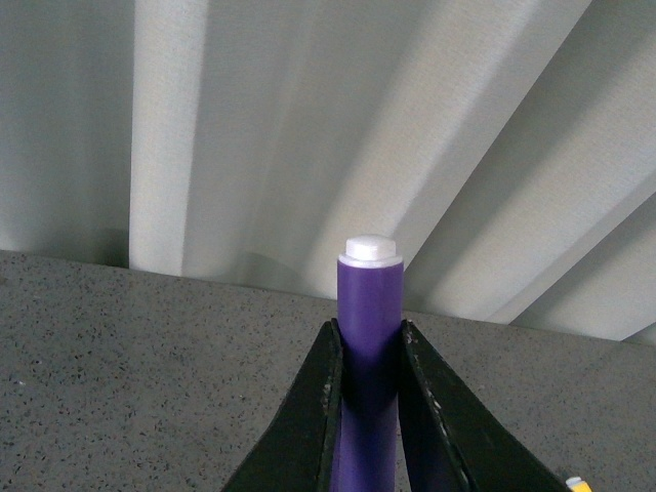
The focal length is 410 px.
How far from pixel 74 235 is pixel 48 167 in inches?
2.74

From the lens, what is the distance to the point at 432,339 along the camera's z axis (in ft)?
1.283

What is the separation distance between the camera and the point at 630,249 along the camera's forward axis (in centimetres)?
39.0

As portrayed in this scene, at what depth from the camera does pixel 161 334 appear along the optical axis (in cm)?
29.8

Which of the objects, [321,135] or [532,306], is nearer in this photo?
[321,135]

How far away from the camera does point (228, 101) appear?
23.7 centimetres

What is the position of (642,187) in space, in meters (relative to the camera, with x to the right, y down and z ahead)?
(0.226, -0.047, 0.291)

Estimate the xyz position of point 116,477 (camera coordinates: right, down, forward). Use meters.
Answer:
(-0.119, 0.126, 0.227)

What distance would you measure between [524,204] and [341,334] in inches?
11.92

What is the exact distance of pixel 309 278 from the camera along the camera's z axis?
1.309ft

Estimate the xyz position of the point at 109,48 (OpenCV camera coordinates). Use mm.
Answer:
(-131, -122, 243)

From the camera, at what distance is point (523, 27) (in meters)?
0.207

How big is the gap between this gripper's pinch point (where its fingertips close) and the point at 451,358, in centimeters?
31.1

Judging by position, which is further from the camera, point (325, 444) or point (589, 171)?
point (589, 171)

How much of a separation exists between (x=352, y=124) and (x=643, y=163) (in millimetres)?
203

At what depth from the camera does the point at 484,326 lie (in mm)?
431

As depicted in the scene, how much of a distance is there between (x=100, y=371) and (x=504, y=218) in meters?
0.334

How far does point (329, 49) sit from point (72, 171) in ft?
0.680

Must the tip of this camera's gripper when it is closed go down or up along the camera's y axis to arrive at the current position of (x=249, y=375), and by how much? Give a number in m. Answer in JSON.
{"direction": "down", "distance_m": 0.069}

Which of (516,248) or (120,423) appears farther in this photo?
(516,248)

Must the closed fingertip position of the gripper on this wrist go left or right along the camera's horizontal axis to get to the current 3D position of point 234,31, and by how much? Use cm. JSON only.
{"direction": "left", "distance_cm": 5.7}

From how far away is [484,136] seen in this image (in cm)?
27.0

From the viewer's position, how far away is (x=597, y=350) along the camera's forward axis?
466mm

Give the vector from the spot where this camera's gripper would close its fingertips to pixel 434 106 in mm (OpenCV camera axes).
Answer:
(57, -112, 150)

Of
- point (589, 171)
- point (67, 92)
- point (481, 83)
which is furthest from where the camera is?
point (589, 171)

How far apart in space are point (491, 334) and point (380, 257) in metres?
0.381

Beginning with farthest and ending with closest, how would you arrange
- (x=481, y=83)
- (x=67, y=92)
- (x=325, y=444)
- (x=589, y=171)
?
1. (x=589, y=171)
2. (x=67, y=92)
3. (x=481, y=83)
4. (x=325, y=444)
